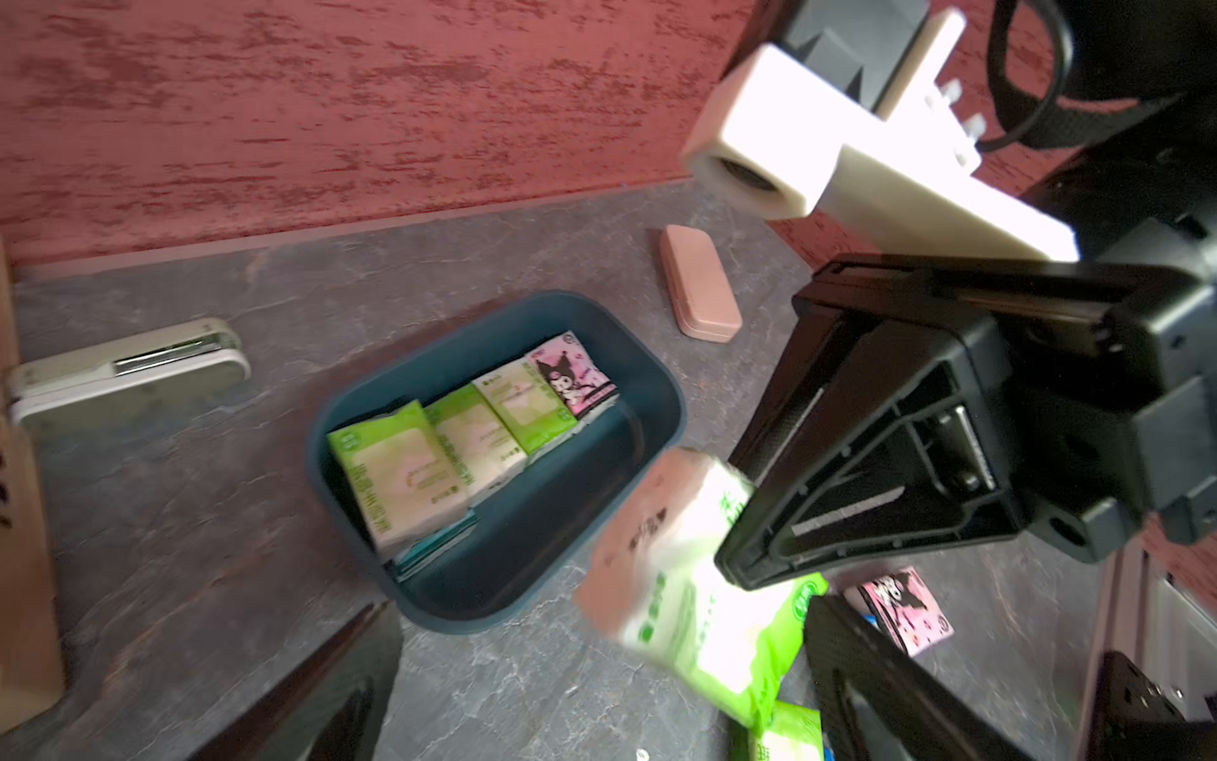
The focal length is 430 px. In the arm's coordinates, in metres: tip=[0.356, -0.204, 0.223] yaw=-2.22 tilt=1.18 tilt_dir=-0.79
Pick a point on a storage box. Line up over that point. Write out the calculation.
Storage box: at (526, 539)
Going straight down, the gripper lands at: (492, 701)
Offset right in the image: about 0.009 m
Offset up in the image: about 0.089 m
Image right, in the arm's axes = (cos(yaw), sin(yaw)) = (cos(-2.22), sin(-2.22)) = (-0.605, -0.797)
Image up, in the arm's axes = (-sin(yaw), cos(yaw)) = (0.797, -0.605)
Move = offset right * image right + offset up * image up = 0.009 * (-0.605, -0.797) + 0.089 * (0.797, -0.605) = (0.065, -0.061) m
Target = tip + move = (0.356, -0.204) + (0.065, -0.061) = (0.421, -0.265) m
Distance to move = sqrt(0.065^2 + (-0.061)^2) = 0.089 m
Lined up before moving (within 0.02 m)? 0.089 >= 0.02, so no
